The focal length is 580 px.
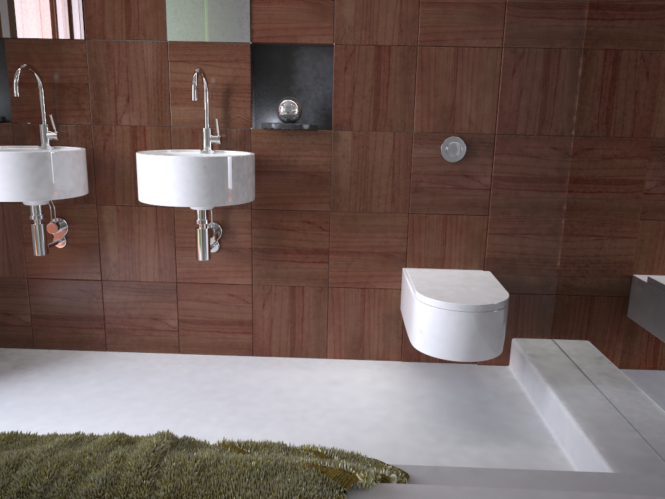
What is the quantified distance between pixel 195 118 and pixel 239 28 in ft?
1.24

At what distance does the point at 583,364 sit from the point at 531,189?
685mm

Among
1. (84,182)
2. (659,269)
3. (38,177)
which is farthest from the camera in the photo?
(84,182)

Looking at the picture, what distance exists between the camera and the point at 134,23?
2.18 m

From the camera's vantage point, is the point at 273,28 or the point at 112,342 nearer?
the point at 273,28

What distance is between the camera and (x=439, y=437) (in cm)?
186

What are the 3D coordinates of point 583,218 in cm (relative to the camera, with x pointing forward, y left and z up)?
(209, -91, 11)

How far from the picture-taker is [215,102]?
7.33 ft

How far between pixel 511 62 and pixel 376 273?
0.96 meters

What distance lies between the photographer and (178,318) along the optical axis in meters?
2.44

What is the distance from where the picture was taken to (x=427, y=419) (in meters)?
1.97

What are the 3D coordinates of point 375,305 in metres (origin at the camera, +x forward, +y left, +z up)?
(2.39, -0.18, -0.23)

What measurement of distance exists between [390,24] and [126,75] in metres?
1.03

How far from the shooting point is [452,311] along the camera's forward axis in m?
1.83

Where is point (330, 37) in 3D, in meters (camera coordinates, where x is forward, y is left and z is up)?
(2.17, 0.01, 0.80)

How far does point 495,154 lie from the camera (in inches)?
87.9

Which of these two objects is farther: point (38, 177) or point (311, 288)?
point (311, 288)

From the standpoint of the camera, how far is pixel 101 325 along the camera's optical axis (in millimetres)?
2451

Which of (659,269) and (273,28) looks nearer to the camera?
(659,269)

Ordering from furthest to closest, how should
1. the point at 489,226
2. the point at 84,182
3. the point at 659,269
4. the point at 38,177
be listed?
the point at 489,226, the point at 84,182, the point at 38,177, the point at 659,269

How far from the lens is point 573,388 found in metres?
1.95

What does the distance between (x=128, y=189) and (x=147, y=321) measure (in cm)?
56

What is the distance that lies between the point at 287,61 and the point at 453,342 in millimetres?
1279
